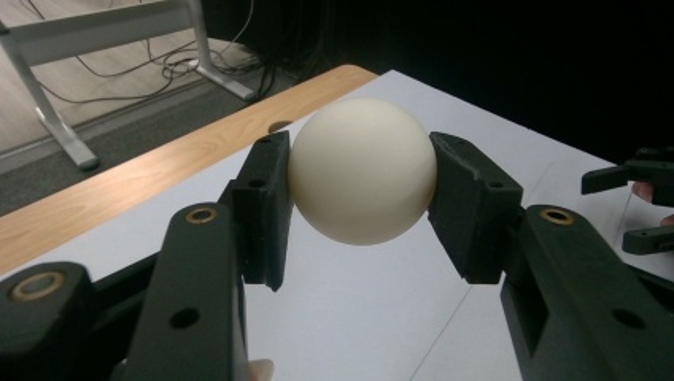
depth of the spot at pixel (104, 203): 37.9 centimeters
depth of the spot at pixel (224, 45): 234.3 centimeters
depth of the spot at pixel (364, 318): 28.4 centimeters
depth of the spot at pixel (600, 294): 5.4 centimeters
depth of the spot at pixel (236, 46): 232.8 centimeters
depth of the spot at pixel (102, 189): 39.4 centimeters
